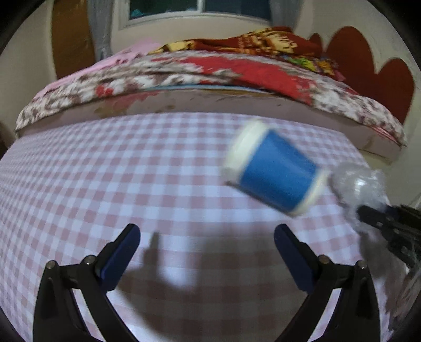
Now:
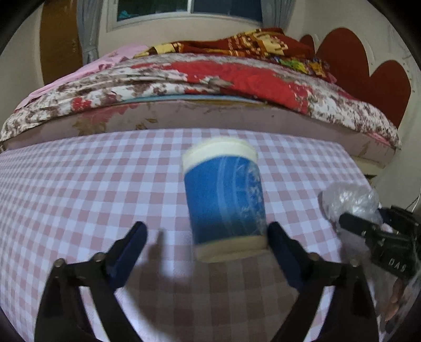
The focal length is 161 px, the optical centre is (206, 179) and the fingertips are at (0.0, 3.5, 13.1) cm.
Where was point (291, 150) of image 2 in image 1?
[294, 132]
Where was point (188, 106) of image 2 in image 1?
[202, 95]
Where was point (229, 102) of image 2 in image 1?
[239, 91]
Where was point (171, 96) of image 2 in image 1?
[187, 86]
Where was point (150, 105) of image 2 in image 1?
[168, 93]
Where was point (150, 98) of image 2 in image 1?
[168, 87]
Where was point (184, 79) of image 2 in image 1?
[199, 71]
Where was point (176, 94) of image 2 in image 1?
[192, 84]
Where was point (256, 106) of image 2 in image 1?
[263, 96]
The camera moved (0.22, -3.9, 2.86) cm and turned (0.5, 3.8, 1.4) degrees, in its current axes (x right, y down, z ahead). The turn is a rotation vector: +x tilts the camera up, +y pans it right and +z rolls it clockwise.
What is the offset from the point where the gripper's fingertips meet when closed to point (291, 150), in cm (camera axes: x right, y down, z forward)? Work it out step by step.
Match in image 1: (294, 132)
Lens distortion: too large to triangulate
Estimated depth ≈ 23.4 cm
Right of the camera ≈ 13.9 cm
Down from the camera ≈ -4.8 cm
Offset = (right, down, depth) − fingertips = (13.9, -4.8, 23.4) − (0.0, 3.5, 13.1) = (13.9, -8.3, 10.3) cm
Is that point where the fingertips would close? no
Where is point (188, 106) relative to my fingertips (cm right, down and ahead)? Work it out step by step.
Match in image 1: (202, 95)
Lens distortion: too large to triangulate
Estimated depth ≈ 28.3 cm
Right of the camera ≈ -3.4 cm
Down from the camera ≈ -13.8 cm
Offset = (right, down, depth) − fingertips = (-3.4, -13.8, 28.3) − (0.0, 3.5, 13.1) = (-3.4, -17.3, 15.2) cm
Is that point where the fingertips would close? no
